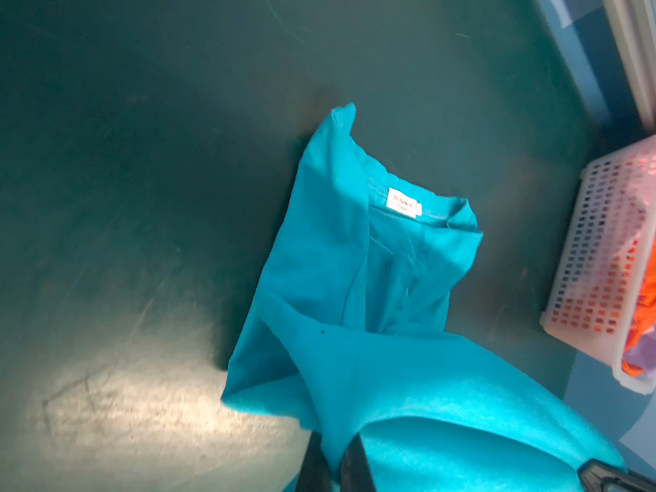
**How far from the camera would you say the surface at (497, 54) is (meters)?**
0.312

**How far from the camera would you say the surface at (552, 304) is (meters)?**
0.410

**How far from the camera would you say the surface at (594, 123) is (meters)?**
0.447

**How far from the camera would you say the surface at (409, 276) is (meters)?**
0.263

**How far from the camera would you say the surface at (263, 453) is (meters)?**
0.221

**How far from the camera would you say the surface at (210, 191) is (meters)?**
0.184

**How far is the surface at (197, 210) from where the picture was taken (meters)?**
0.181

